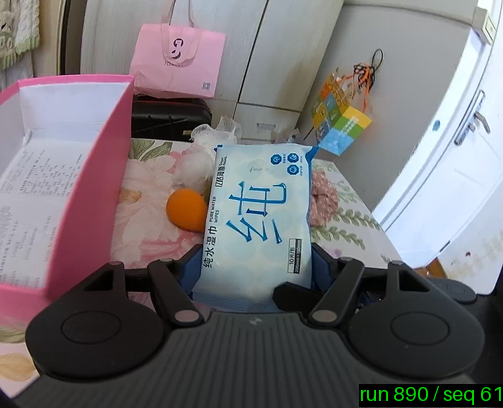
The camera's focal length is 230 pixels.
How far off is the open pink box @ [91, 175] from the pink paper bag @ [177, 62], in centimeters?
72.5 centimeters

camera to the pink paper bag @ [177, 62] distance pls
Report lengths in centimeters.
68.8 centimeters

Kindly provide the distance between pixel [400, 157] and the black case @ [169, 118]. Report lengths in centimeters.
75.0 centimeters

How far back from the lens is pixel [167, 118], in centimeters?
72.2 centimeters

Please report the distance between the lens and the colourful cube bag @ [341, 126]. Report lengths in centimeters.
72.6 centimeters

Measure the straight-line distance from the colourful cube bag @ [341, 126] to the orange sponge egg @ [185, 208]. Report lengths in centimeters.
66.3 centimeters

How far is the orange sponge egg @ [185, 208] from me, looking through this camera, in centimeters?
22.6 centimeters

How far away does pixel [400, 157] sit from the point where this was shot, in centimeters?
60.6 centimeters

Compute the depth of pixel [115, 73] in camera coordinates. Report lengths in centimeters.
71.9 centimeters

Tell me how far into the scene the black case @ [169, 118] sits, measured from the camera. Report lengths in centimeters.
72.5 centimeters

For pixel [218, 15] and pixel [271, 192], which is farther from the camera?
pixel [218, 15]

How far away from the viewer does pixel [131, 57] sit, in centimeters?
70.1 centimeters

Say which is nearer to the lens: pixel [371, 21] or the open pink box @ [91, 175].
the open pink box @ [91, 175]

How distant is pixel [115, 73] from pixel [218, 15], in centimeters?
46.0 centimeters

